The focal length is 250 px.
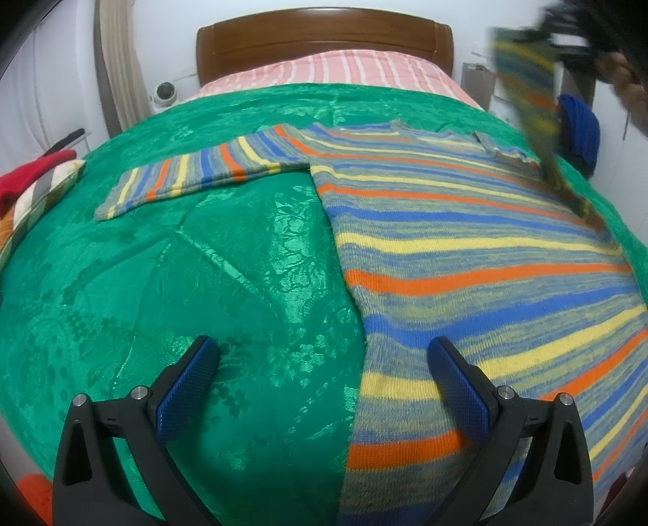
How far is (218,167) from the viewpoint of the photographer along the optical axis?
21.0cm

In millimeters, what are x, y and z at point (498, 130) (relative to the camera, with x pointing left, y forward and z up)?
(-440, 429, 345)

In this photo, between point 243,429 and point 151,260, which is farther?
point 151,260

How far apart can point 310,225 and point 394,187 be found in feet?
0.249

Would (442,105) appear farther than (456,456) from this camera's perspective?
Yes

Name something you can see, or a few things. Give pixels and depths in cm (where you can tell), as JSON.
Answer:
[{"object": "green bedspread", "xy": [182, 283], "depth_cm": 11.7}, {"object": "striped knit sweater", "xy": [466, 259], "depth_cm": 12.4}, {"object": "pink striped cover", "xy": [336, 69], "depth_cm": 100.7}, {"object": "wooden headboard", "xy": [324, 45]}]

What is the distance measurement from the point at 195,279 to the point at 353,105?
19.71 inches

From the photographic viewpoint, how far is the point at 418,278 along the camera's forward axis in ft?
0.383

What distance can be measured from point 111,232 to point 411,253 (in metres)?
0.226

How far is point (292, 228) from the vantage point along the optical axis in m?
0.145

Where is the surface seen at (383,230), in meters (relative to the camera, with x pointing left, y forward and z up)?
(-0.036, 0.139, 0.022)

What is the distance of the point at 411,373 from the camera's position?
0.288 ft

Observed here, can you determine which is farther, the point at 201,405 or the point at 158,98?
the point at 158,98

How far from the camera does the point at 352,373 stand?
90 mm

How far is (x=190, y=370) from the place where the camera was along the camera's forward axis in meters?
0.074

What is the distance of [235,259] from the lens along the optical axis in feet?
0.423

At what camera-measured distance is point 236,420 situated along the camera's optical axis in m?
0.076

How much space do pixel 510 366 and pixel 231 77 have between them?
5.678 feet
